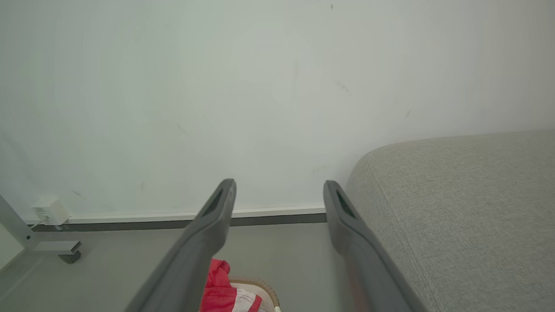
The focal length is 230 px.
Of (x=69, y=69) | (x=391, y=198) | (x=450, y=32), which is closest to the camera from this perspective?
(x=391, y=198)

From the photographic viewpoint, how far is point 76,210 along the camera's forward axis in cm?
80.4

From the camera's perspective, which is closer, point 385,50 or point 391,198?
point 391,198

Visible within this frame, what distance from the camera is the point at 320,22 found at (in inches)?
18.70

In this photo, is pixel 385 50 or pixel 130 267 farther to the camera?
pixel 130 267

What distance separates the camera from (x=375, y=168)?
0.398 metres

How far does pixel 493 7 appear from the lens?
0.426m

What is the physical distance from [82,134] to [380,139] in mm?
850

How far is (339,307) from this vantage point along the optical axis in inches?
18.93

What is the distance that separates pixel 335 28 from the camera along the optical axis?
477 mm

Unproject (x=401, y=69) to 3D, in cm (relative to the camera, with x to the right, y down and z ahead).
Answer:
(27.9, -19.6, 50.1)

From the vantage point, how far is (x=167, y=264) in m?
0.064

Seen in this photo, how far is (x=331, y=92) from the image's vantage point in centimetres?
54.0

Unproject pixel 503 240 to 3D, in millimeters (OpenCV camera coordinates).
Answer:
(233, 86, 205)

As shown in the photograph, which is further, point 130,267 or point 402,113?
point 130,267

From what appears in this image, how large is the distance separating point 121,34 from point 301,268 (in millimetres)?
733

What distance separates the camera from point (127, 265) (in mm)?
680

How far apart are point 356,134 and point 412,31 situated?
0.249m

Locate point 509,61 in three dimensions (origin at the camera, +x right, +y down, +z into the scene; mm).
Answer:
(520, -213, 466)

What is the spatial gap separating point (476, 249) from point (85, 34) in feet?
2.702

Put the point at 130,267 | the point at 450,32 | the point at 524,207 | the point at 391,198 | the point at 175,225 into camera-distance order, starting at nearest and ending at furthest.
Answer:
the point at 524,207 < the point at 391,198 < the point at 450,32 < the point at 130,267 < the point at 175,225

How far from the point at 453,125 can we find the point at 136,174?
920 mm

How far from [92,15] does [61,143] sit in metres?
0.407
